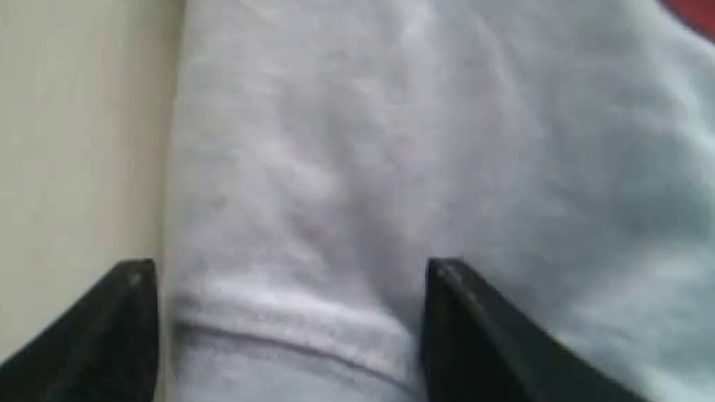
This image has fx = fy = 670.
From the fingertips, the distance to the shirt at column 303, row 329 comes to 0.2 inches.
